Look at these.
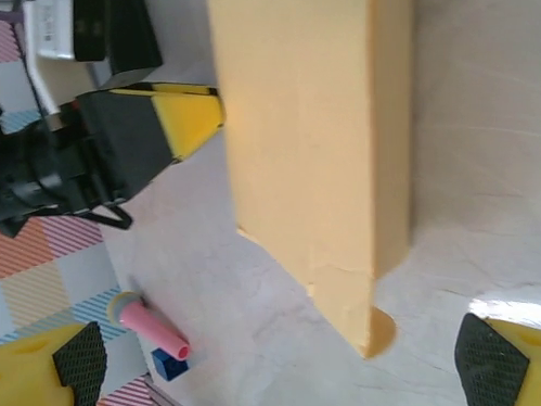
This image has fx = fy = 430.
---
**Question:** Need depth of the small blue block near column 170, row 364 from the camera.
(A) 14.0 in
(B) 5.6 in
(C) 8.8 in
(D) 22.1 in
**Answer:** D

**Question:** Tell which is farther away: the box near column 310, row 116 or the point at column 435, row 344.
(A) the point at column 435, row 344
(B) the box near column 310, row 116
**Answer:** A

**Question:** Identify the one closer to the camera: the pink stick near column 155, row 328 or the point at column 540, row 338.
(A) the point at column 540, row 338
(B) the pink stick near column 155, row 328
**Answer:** A

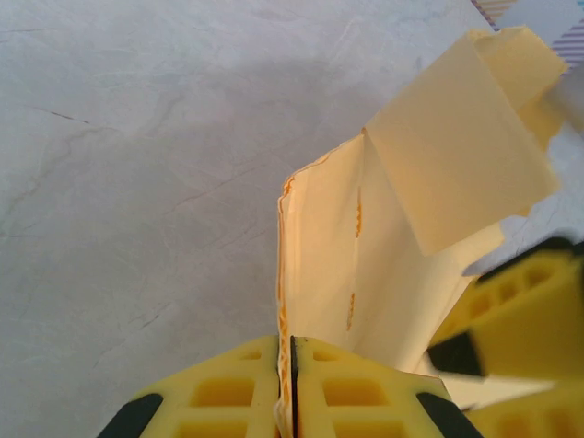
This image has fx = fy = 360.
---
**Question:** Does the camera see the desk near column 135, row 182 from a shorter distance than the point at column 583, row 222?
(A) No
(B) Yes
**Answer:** B

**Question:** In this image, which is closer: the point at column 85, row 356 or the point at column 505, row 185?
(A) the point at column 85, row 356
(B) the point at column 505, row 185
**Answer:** B

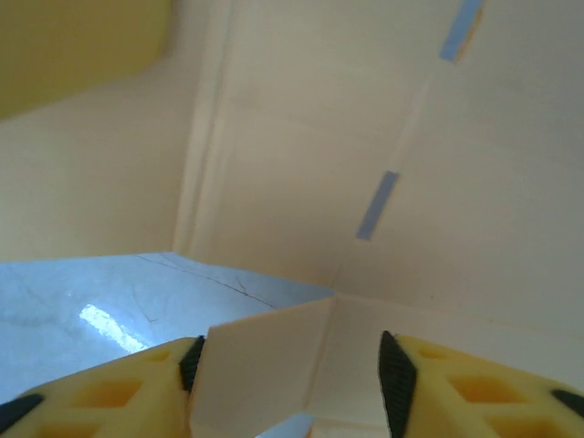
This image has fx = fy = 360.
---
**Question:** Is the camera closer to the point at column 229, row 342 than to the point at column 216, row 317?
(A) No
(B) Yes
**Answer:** B

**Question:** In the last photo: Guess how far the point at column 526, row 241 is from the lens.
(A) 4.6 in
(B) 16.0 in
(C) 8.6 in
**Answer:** A

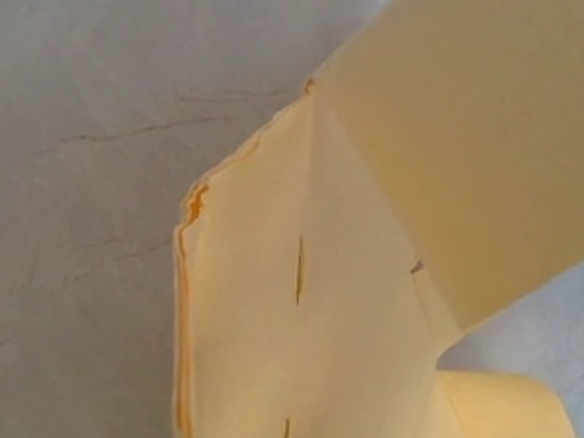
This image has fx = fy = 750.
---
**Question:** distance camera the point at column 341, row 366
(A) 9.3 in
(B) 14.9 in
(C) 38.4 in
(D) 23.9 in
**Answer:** A

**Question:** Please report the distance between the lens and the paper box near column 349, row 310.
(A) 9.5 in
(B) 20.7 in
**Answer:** A

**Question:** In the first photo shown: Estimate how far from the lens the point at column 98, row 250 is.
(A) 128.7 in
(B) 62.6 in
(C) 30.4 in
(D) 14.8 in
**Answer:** C

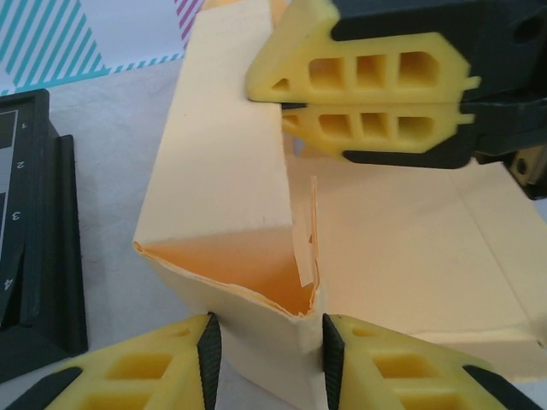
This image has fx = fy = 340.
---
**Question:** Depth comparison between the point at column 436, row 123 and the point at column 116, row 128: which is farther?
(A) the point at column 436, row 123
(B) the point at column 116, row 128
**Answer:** B

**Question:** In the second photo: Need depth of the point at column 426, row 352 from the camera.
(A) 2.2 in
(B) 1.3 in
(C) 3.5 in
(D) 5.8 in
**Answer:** D

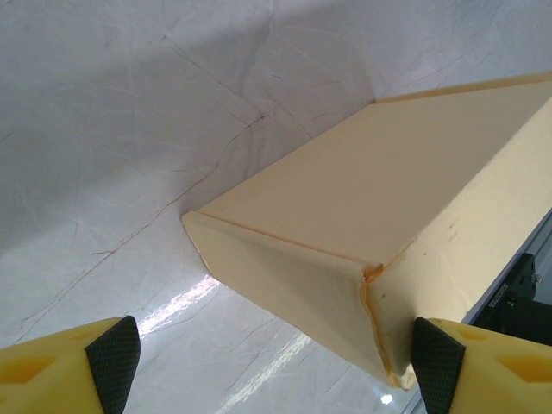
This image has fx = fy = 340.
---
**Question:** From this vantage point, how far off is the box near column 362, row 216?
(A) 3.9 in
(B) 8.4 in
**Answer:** A

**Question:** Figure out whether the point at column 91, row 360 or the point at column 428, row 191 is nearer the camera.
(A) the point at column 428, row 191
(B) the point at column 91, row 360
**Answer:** B

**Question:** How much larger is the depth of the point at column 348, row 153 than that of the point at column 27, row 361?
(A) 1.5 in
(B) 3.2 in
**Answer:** B

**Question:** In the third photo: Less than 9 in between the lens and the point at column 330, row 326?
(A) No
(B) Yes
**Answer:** B

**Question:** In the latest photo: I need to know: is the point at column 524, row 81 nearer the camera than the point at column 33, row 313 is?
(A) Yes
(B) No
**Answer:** B

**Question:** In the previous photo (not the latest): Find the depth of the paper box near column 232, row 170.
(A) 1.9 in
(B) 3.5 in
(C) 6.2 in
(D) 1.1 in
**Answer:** B

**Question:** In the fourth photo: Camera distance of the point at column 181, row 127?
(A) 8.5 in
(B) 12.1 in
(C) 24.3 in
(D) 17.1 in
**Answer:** A

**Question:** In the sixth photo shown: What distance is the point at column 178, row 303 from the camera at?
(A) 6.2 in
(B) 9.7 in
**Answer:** A

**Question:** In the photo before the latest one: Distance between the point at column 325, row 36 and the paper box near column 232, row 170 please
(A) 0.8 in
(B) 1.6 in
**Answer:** B

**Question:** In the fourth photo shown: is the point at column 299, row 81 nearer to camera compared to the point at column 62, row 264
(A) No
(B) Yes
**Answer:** A

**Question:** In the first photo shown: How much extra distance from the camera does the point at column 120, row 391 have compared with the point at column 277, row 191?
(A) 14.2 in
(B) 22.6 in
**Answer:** B

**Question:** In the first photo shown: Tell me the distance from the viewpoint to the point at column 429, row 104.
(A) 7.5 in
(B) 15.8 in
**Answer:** A

